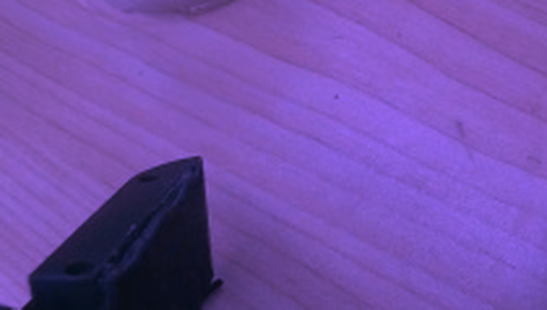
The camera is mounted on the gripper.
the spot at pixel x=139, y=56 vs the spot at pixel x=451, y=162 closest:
The spot at pixel x=451, y=162.
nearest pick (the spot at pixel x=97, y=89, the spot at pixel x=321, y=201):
The spot at pixel x=321, y=201.
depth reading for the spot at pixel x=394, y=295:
99 mm.
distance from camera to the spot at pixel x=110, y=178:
119 mm.
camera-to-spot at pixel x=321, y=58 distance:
127 mm.
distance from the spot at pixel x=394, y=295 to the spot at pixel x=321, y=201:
23 mm.
